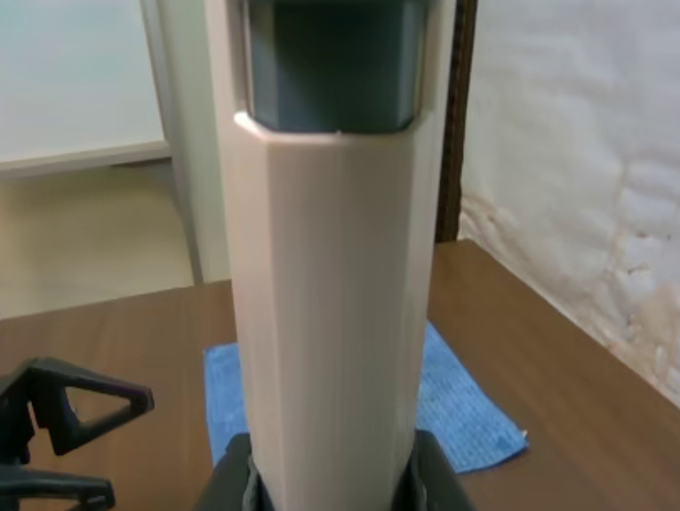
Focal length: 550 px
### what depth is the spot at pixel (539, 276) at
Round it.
0.82 m

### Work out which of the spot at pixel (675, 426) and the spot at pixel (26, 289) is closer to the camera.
the spot at pixel (675, 426)

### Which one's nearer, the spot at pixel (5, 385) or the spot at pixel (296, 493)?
the spot at pixel (296, 493)

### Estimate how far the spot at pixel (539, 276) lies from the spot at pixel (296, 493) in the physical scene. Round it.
0.80 m

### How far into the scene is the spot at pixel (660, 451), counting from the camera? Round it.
0.54 m

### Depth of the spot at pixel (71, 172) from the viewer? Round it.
1.40 m

